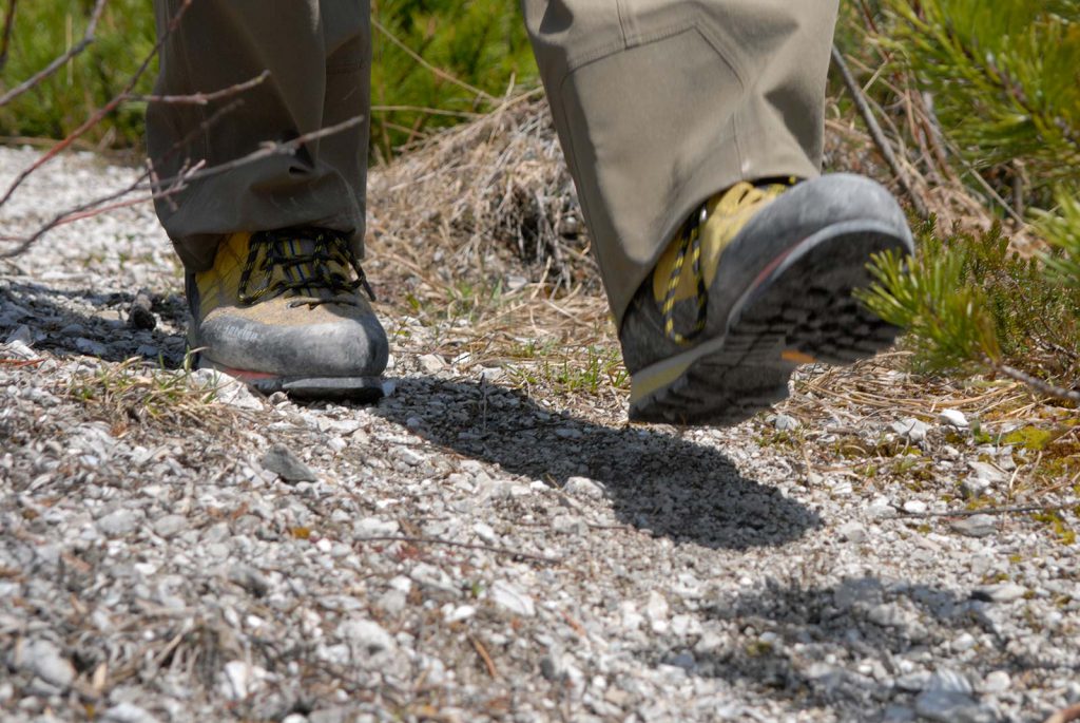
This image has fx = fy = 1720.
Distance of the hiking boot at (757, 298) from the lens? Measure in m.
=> Around 1.1 m.
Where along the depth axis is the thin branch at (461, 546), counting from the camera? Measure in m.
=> Around 1.2 m.
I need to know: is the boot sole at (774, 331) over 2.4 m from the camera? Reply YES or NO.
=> NO.
